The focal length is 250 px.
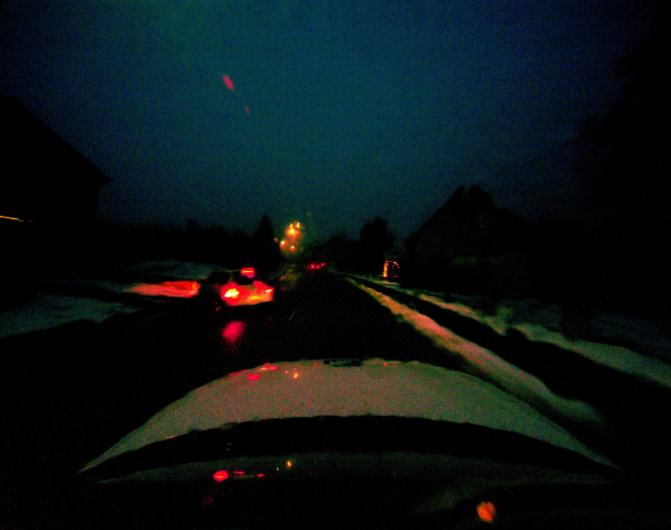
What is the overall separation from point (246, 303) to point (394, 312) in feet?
15.4

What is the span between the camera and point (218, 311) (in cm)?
791

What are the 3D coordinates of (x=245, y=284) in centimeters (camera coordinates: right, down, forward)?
(-301, 64, 795)

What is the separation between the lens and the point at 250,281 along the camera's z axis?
8.08 meters

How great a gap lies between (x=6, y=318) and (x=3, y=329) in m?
0.73

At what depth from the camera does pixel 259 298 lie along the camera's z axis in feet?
26.8

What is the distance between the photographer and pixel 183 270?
56.4ft

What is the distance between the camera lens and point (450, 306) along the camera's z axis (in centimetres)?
865

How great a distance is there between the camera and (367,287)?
14.7 metres

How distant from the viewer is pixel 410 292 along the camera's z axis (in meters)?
13.0

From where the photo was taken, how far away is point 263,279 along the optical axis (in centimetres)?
822

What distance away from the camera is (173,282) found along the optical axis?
14.2 m

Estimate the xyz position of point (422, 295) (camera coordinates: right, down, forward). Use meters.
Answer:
(3.64, 1.42, 11.19)

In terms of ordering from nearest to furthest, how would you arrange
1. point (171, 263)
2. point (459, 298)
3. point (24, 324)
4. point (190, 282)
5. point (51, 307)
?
point (24, 324) < point (51, 307) < point (459, 298) < point (190, 282) < point (171, 263)

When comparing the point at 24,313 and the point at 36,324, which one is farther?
the point at 24,313

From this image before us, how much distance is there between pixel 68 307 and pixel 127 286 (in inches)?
295

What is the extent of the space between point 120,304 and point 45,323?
2102mm

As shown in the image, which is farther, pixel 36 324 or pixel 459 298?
pixel 459 298

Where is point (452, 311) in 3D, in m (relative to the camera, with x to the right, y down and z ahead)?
(3.52, 1.49, 7.83)

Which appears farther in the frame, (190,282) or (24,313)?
(190,282)

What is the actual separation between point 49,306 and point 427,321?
10.3 m

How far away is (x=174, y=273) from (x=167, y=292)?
411 cm

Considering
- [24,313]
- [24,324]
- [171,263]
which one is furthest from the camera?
[171,263]
